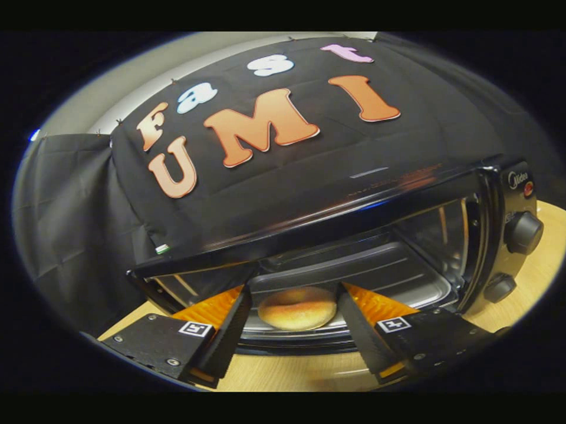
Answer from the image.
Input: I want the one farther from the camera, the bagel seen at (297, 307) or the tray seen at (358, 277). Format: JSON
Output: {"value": "tray"}
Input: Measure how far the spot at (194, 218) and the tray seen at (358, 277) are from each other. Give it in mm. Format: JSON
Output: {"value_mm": 948}
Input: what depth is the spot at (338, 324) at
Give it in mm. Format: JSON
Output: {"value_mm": 128}
